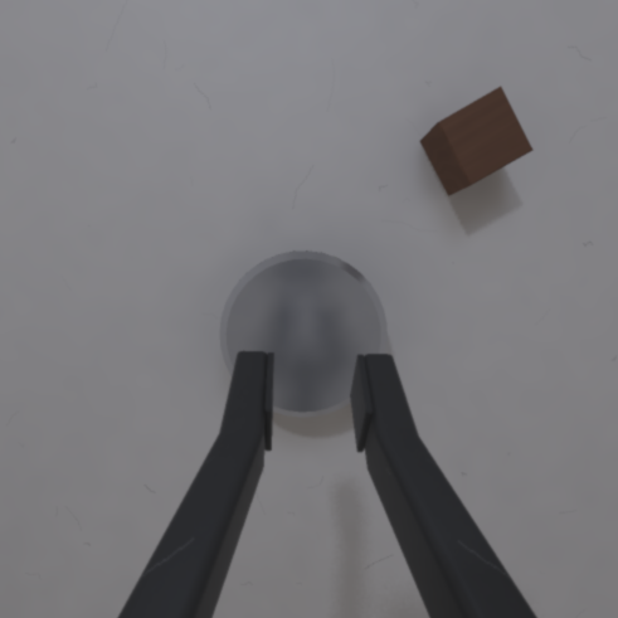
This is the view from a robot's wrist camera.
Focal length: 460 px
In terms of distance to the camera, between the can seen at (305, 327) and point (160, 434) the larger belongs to point (160, 434).
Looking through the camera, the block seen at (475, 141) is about 22.4 cm away.
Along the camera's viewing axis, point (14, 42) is 24.7 cm out.
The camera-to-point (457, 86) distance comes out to 25.5 cm.
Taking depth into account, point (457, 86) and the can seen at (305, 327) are 15.6 cm apart.
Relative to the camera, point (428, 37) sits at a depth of 25.2 cm.
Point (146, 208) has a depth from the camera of 25.7 cm.
